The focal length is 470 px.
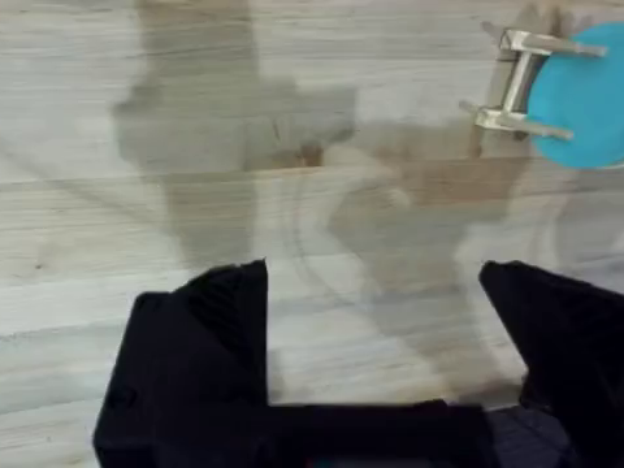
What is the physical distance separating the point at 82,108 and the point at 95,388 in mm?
273

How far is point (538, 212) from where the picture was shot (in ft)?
1.781

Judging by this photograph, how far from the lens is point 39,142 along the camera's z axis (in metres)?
0.345

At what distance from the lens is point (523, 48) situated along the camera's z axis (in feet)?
1.416

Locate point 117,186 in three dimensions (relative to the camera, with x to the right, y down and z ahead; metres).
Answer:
(-0.161, -0.039, 0.379)

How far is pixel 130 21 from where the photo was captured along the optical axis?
0.335 meters

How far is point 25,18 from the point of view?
1.021 feet

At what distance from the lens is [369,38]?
40.0cm

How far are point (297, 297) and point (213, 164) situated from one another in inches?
6.54

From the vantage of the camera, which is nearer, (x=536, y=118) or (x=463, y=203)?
(x=536, y=118)

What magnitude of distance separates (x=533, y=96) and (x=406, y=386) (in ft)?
1.161

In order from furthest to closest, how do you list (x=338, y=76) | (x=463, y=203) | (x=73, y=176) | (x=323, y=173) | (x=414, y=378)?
1. (x=414, y=378)
2. (x=463, y=203)
3. (x=323, y=173)
4. (x=338, y=76)
5. (x=73, y=176)

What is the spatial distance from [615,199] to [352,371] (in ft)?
1.170

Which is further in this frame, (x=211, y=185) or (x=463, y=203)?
(x=463, y=203)

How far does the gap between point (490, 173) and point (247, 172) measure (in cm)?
25.2

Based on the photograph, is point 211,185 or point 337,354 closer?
point 211,185

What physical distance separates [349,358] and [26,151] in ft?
1.267

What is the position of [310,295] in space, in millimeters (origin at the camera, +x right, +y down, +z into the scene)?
(-3, 64, 490)

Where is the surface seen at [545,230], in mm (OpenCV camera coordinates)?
(260, -3, 558)

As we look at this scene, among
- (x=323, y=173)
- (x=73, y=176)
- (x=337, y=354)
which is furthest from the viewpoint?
(x=337, y=354)

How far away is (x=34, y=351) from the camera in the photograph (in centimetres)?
41.4

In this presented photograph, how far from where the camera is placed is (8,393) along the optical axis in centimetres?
42.2

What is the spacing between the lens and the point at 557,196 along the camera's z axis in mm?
542
